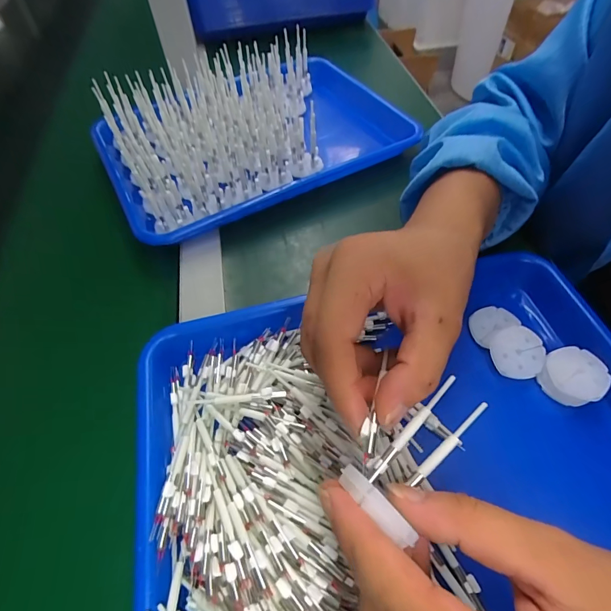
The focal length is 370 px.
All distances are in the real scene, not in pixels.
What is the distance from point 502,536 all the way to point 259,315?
0.201 m

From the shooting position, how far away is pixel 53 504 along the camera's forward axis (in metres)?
0.671

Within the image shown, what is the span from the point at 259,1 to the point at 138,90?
32.1 centimetres

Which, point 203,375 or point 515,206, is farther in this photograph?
point 515,206

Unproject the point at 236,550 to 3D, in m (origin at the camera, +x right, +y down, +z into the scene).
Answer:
(-0.035, 0.125, 0.190)

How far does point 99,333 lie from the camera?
68.9 cm

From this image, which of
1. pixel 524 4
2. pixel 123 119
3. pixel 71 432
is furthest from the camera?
pixel 524 4

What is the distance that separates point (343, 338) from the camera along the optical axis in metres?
0.172

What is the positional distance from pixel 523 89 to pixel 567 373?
226 mm

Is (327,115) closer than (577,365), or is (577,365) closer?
(577,365)

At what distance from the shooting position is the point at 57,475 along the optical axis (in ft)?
2.255

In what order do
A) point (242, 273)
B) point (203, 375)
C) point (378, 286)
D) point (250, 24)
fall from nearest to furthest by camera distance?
point (378, 286) → point (203, 375) → point (242, 273) → point (250, 24)

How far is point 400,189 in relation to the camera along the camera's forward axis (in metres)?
0.416

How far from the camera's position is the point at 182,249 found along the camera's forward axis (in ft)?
1.189

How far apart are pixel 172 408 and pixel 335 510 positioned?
15.9cm

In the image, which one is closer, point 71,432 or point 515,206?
point 515,206

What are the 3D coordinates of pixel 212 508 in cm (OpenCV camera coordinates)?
(-5.3, 11.7, 21.4)

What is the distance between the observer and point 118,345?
0.711 metres

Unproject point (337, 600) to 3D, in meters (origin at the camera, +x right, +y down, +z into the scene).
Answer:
(0.016, 0.144, 0.183)

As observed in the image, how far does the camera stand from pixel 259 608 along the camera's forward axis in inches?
6.96

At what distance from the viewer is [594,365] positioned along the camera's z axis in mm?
258

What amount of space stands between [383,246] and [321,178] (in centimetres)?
21.4

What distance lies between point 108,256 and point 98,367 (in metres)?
0.229
